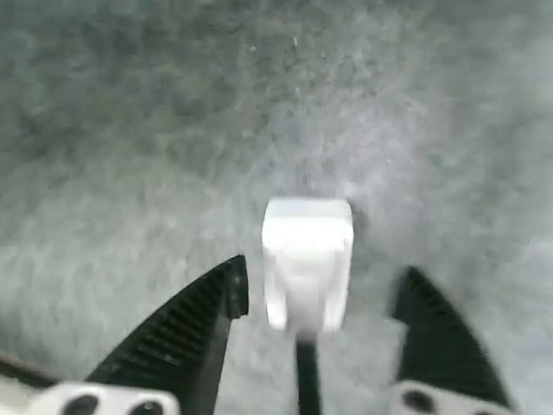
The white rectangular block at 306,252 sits 14.3 cm from the camera.
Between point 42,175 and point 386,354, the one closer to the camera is point 42,175.
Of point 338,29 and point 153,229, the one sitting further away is point 153,229.
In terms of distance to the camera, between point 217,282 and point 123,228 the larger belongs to point 123,228.
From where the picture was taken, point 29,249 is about 17.3 cm away.
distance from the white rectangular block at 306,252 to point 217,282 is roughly 4.1 cm
